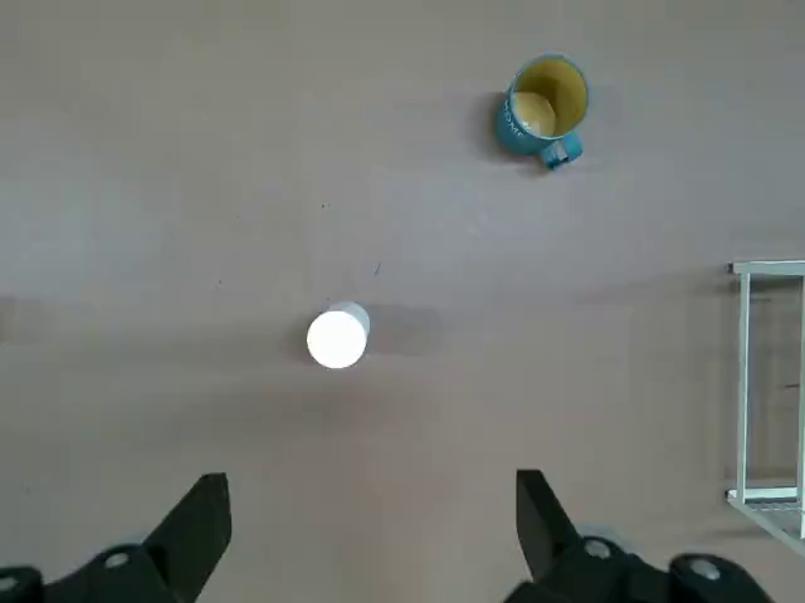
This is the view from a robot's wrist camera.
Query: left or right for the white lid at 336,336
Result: left
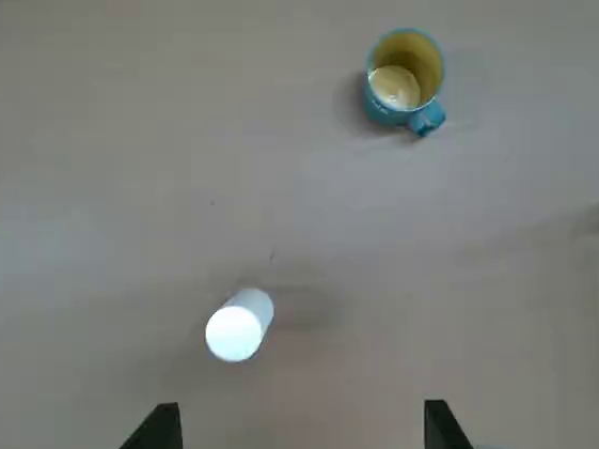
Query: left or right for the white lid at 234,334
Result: left
